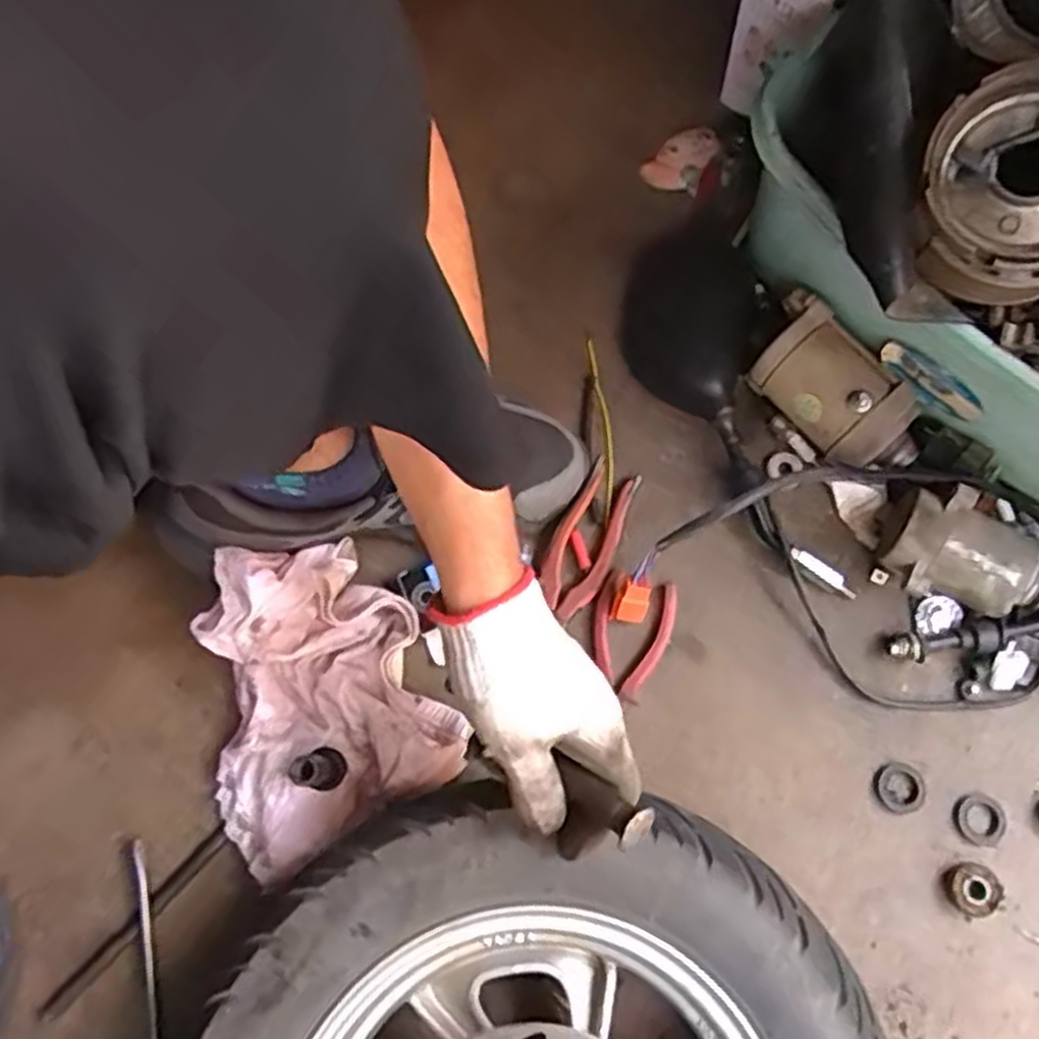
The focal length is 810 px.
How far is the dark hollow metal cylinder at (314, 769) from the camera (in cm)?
51.4
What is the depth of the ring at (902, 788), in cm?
53.5
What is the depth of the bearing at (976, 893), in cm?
51.8
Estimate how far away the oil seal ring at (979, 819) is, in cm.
53.1
